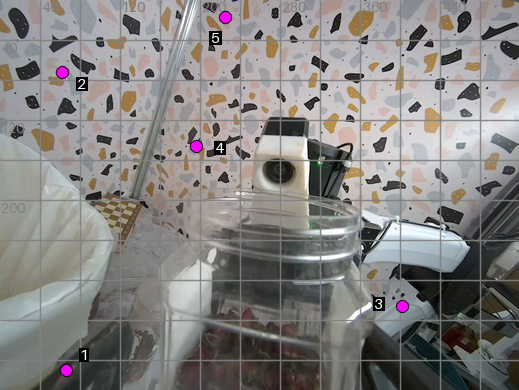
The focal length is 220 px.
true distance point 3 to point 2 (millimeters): 845
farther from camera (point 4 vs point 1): point 4
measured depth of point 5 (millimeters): 711
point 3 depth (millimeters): 409
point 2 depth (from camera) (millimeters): 478
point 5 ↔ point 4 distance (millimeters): 393
